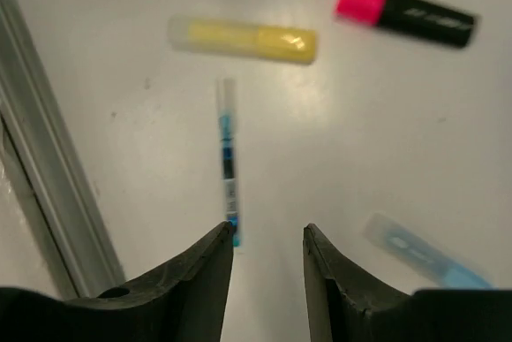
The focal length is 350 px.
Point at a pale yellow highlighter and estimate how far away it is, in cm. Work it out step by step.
Pixel: (275, 42)
Edges: (168, 30), (316, 47)
Apparent size = √((316 − 168)² + (47 − 30)²) = 149 px
True size ≈ 12.1 cm
Depth = focal length × true size / apparent size = 350 × 12.1 / 149 = 28.4 cm
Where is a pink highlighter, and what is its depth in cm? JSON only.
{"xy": [367, 3], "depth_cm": 25.5}
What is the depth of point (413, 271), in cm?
29.6
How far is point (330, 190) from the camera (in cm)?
29.1
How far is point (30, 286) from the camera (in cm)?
31.7
